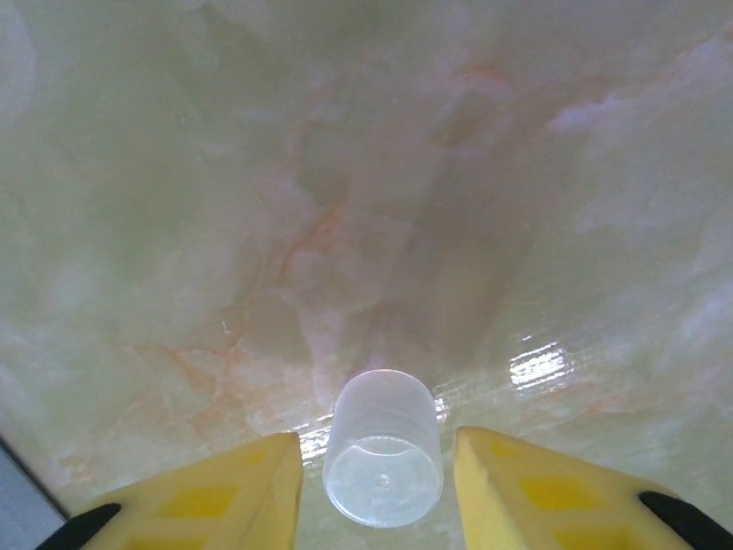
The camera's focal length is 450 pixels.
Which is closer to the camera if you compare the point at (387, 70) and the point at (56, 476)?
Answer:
the point at (387, 70)
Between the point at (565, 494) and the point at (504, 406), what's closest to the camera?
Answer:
the point at (565, 494)
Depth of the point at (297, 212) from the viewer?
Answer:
10.0 centimeters
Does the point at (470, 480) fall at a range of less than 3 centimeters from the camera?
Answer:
no
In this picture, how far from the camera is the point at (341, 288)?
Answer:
10.5 centimeters
